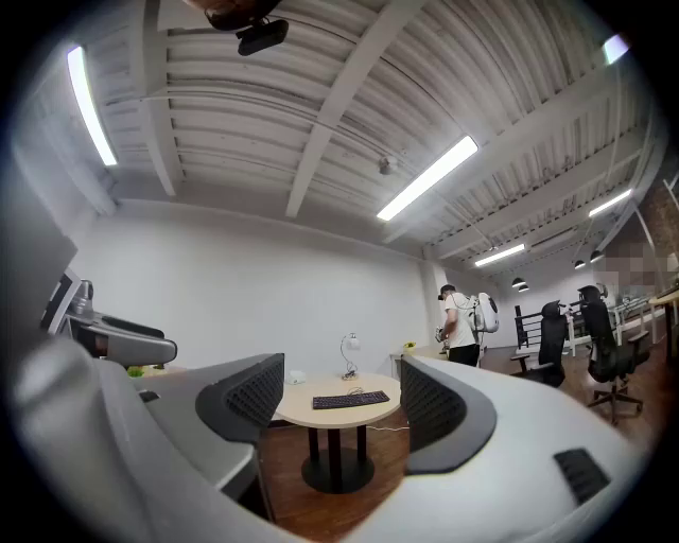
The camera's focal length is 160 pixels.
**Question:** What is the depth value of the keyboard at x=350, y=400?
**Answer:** Looks like 0.79 m.

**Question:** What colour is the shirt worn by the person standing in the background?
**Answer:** The person's shirt is white.

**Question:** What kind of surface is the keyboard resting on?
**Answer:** A round, light wood-coloured table

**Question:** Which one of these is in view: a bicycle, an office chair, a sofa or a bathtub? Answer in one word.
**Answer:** Chair

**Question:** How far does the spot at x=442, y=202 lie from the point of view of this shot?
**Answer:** Maybe 1.83 m.

